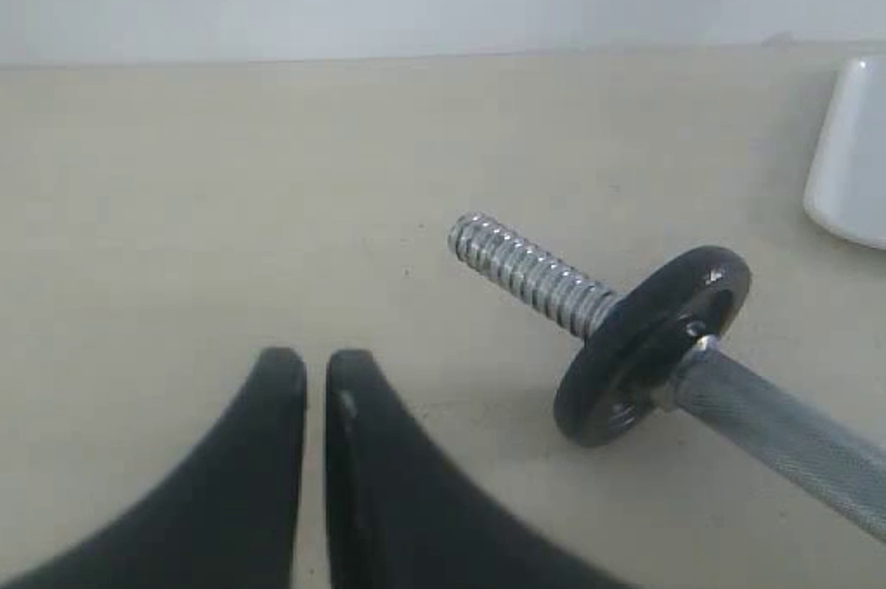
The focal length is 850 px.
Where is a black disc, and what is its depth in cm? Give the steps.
Position in the image: (690, 298)
Endpoints: (563, 433), (731, 251)
Span in pixels = √((731 − 563)² + (433 − 251)²) = 248 px
Physical span ≈ 9.1 cm
Distance = focal length × physical span / span in pixels = 850 × 9.1 / 248 = 31.2 cm
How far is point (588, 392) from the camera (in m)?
0.31
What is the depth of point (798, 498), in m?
0.32
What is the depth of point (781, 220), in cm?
47.6
